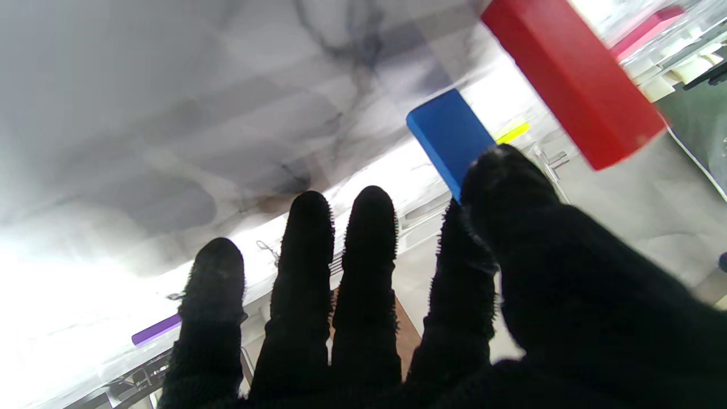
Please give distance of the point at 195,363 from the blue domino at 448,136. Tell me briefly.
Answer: 4.1 inches or so.
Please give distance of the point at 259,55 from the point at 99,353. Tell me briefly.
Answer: 10.1 inches or so.
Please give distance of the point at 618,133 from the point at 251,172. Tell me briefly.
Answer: 3.2 inches or so.
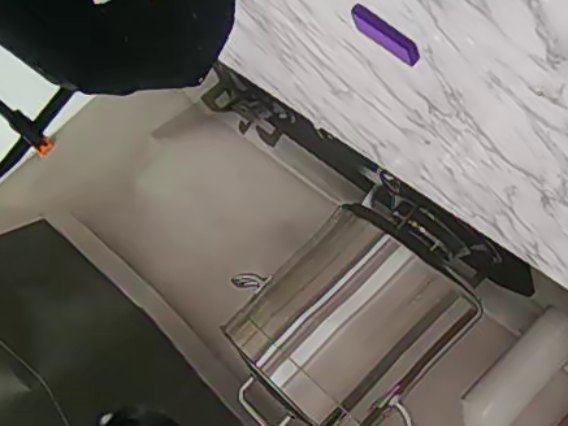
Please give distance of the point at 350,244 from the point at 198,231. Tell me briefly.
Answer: 9.8 inches or so.
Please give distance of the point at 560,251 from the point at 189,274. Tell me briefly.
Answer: 23.2 inches or so.
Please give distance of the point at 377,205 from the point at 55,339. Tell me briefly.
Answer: 18.9 inches or so.
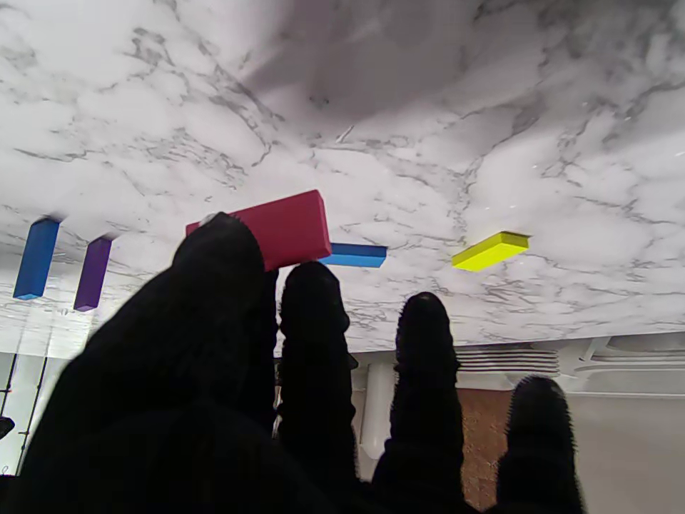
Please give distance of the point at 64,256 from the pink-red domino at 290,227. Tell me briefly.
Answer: 9.0 inches or so.
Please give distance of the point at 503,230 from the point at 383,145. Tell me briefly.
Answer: 4.1 inches or so.
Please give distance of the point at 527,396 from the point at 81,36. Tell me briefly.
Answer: 6.8 inches or so.
